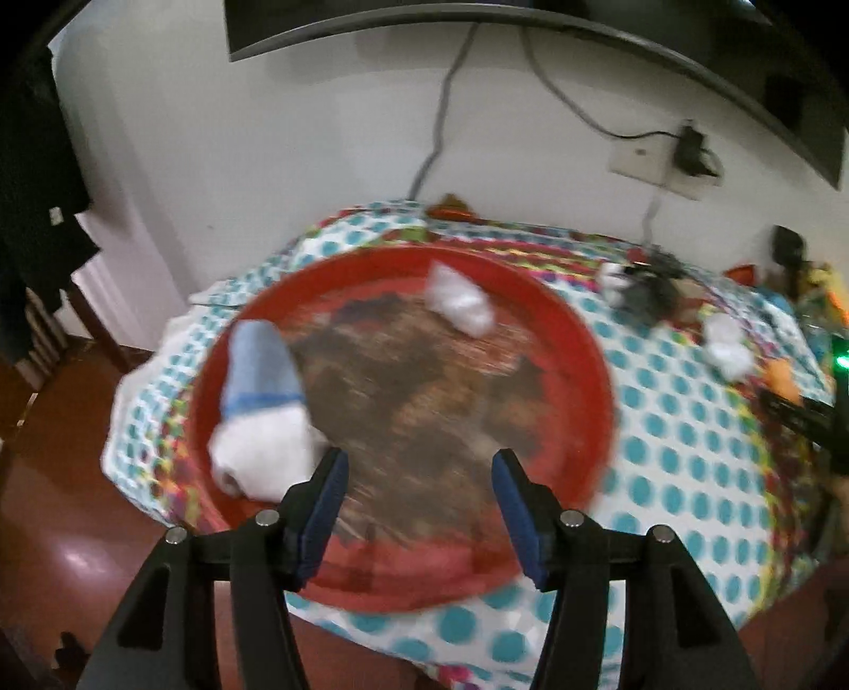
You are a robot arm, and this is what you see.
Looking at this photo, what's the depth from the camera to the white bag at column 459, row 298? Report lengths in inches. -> It's roughly 10.7 inches from the lens.
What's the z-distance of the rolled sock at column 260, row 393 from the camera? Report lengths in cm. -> The depth is 21.6 centimeters.
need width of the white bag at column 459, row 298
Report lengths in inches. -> 1.6 inches, roughly.
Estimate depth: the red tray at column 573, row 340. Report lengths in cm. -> Around 24.7 centimeters.
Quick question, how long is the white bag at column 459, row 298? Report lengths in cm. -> My estimate is 7.2 centimeters.
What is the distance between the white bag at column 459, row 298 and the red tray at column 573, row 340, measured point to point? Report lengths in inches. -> Roughly 4.1 inches in a straight line.
